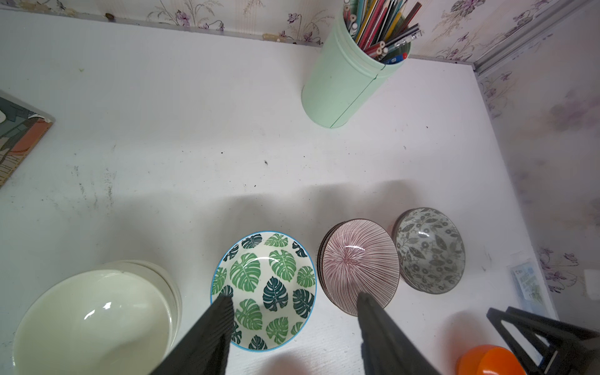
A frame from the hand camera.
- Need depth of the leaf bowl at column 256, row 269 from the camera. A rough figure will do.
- Around 0.28 meters.
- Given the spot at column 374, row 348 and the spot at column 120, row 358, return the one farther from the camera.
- The more distant is the spot at column 120, row 358.
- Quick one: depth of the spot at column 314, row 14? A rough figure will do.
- Looks like 0.40 meters.
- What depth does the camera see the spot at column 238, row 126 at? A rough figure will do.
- About 0.35 meters from the camera.
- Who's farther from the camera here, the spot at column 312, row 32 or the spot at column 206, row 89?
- It's the spot at column 312, row 32.
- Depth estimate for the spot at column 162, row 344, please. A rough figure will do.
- 0.20 meters, roughly.
